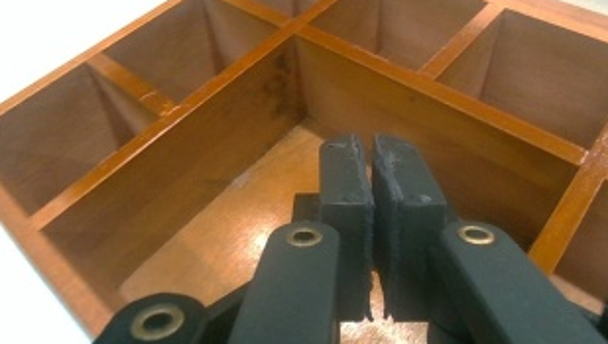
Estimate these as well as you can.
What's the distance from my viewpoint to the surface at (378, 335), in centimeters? 15.1 centimeters
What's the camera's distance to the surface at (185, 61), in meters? 0.222 meters
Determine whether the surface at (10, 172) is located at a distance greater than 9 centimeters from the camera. Yes
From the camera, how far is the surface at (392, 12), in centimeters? 21.5 centimeters
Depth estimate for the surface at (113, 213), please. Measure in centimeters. 15.6 centimeters
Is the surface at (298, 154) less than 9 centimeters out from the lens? No
